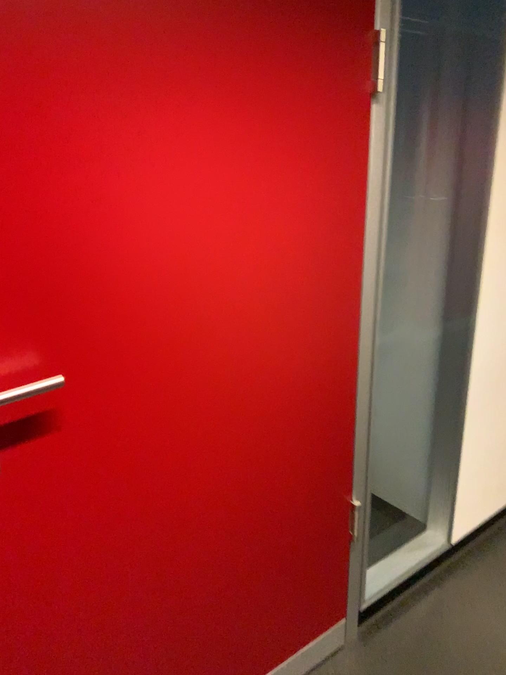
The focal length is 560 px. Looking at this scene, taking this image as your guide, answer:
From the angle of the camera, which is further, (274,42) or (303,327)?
(303,327)

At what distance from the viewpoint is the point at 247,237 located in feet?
3.59

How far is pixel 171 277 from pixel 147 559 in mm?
571

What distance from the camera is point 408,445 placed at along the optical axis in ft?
6.78

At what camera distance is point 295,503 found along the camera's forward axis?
1379 mm

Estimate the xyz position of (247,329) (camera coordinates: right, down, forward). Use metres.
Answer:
(-0.01, 0.00, 1.15)

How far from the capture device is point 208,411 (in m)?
1.14

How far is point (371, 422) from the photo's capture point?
7.09 ft

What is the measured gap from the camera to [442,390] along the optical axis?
1854 mm

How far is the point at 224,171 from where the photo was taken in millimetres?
1021

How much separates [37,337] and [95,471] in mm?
277

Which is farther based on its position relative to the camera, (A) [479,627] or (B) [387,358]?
(B) [387,358]

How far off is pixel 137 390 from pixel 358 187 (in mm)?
659

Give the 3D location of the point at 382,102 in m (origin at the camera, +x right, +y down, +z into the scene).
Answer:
(0.29, -0.50, 1.23)

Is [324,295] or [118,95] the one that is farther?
[324,295]

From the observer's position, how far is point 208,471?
117cm

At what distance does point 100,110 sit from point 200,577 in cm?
96

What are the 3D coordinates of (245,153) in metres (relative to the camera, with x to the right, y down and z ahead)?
(-0.01, -0.33, 1.04)

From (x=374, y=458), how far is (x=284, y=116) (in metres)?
1.52

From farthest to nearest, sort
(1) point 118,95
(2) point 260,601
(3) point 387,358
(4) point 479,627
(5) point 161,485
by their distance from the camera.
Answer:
(3) point 387,358 > (4) point 479,627 > (2) point 260,601 > (5) point 161,485 > (1) point 118,95

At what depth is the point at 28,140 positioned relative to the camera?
0.81 metres

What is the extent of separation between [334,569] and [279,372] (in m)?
0.68

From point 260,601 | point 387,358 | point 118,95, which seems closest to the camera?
point 118,95
